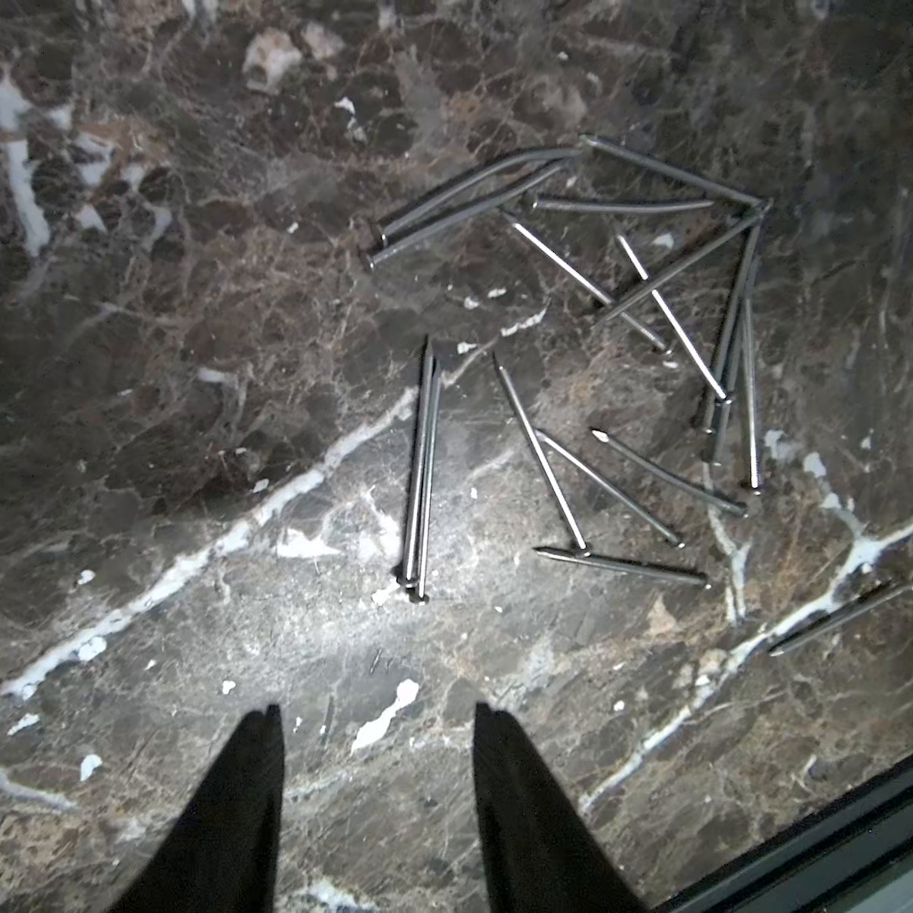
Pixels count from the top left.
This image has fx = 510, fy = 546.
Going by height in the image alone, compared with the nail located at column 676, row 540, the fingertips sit lower.
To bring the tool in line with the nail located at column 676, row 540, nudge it right.
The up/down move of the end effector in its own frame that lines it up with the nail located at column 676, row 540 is 2.9 centimeters down.
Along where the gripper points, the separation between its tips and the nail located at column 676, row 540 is 9.3 centimeters.
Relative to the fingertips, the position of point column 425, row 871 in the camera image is lower.
